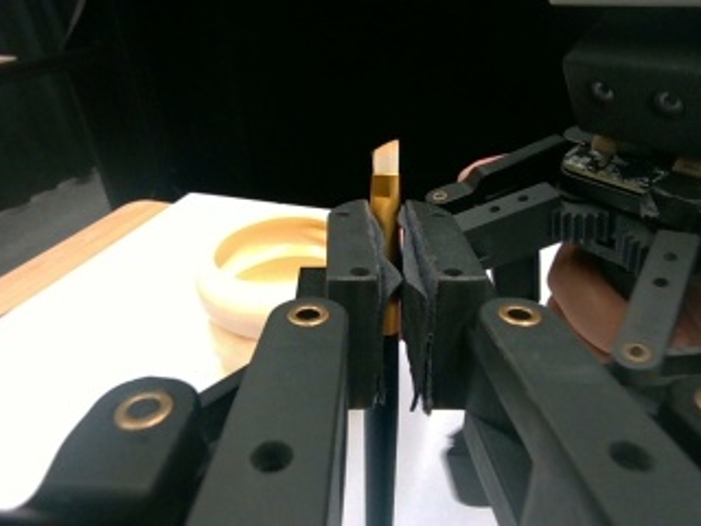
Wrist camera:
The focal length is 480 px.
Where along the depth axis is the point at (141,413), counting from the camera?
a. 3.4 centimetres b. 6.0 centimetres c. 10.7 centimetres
b. 6.0 centimetres
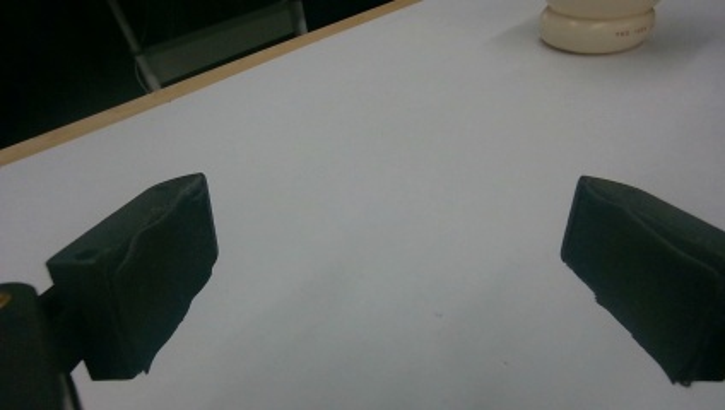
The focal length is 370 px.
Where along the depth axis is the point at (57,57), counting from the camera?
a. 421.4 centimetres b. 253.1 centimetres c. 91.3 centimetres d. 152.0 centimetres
d. 152.0 centimetres
